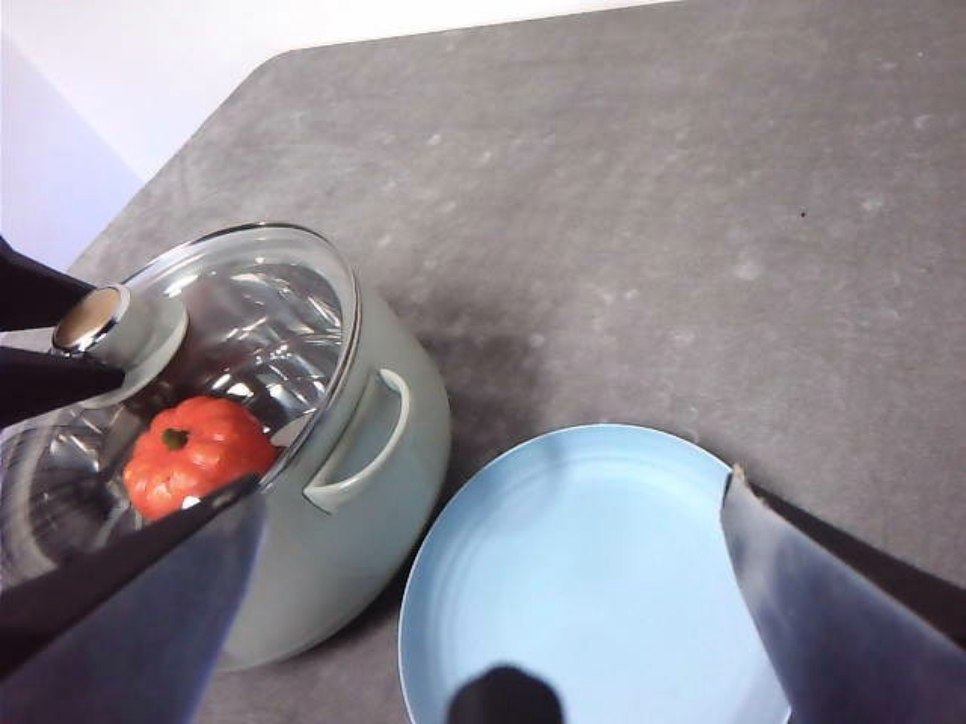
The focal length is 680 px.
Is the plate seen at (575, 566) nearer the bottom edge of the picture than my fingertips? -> Yes.
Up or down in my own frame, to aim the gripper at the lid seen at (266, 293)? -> Move the gripper down.
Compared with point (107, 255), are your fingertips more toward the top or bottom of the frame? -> The fingertips are closer to the bottom edge than point (107, 255).
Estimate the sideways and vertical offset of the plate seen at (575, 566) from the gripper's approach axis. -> It's 4.4 cm right and 16.5 cm down.
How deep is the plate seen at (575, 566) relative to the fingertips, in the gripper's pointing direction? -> About 18.8 cm, forward only.
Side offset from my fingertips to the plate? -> 4.4 cm right, roughly.
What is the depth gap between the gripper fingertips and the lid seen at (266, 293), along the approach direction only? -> It's 31.2 cm.
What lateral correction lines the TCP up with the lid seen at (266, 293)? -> Roughly 14.7 cm left.
